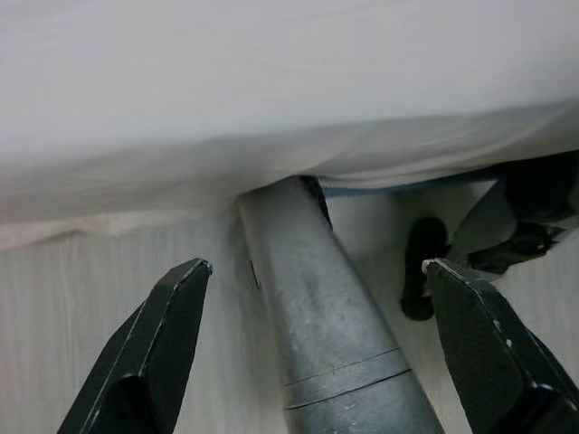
When the point at [512, 311] and the point at [317, 375] are compared by distance to the camera, the closer is the point at [512, 311].
Measured from the camera, the point at [444, 279] is 0.101 m away.
Comparing the point at [385, 134] and the point at [115, 414], the more distant object is the point at [385, 134].
The point at [526, 384] appears at a camera distance of 0.066 m.
The estimated depth of the point at [494, 420] from the camera is 0.074 m.
The point at [385, 134] and the point at [512, 311] sit about 0.162 m from each other.
